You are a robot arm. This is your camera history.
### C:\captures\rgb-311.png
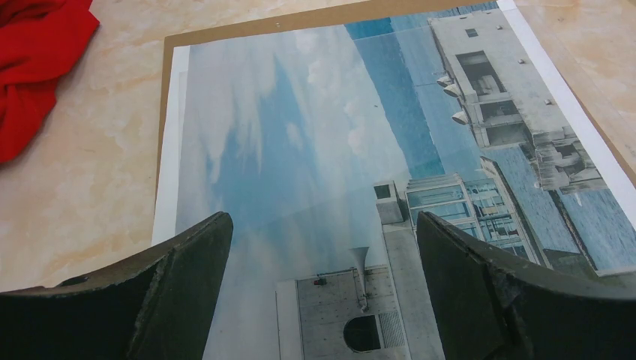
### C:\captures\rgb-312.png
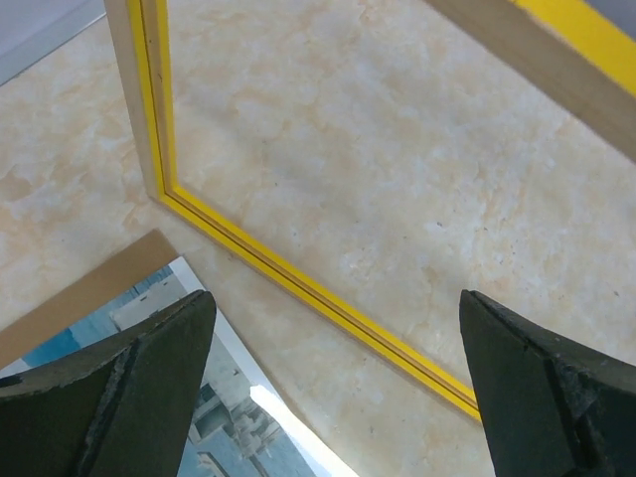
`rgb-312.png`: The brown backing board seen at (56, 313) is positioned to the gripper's left.
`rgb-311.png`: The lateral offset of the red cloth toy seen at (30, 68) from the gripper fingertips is 217mm to the left.
